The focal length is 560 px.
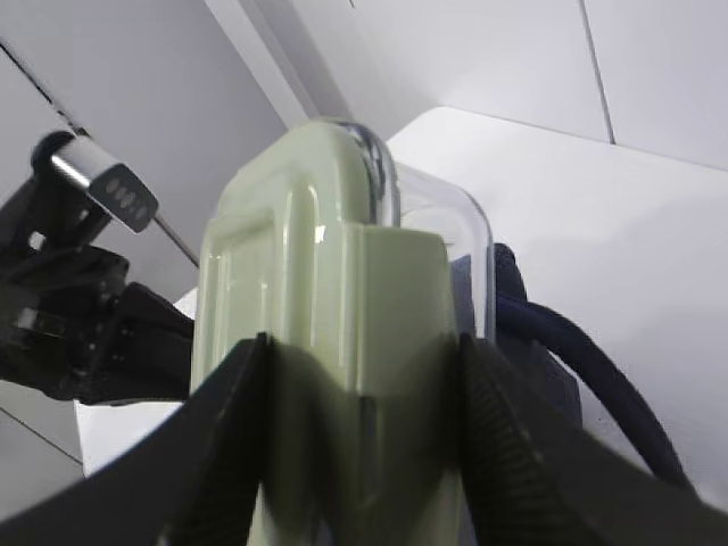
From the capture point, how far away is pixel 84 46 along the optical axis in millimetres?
950

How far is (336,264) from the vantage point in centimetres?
10.6

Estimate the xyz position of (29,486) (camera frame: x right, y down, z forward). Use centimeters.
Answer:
(-66.2, 45.9, 110.2)

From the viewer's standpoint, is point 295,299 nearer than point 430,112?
Yes

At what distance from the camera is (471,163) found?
0.688 m

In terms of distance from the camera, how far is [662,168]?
0.528m

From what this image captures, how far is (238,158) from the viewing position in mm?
1183

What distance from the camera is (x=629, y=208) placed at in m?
0.511

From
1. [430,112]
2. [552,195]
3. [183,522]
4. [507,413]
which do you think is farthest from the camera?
[430,112]

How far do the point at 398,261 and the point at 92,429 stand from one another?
0.683 metres

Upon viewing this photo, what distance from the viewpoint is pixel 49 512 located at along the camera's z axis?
6.1 centimetres

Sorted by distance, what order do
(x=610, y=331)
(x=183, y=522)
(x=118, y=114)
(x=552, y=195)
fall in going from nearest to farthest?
(x=183, y=522), (x=610, y=331), (x=552, y=195), (x=118, y=114)

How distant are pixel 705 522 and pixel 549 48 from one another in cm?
56.9

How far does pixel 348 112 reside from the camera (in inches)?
43.30

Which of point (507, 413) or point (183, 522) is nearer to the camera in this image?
point (183, 522)

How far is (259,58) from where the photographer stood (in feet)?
3.731

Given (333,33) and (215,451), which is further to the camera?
(333,33)

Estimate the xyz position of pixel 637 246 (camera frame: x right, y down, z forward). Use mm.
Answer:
(229, -5, 475)

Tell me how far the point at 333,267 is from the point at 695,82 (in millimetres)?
461

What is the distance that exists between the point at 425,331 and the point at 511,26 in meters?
0.554

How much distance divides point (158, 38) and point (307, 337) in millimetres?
1068

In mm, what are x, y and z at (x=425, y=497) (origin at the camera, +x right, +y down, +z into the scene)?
(11, 45, 104)

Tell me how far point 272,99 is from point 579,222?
850 mm
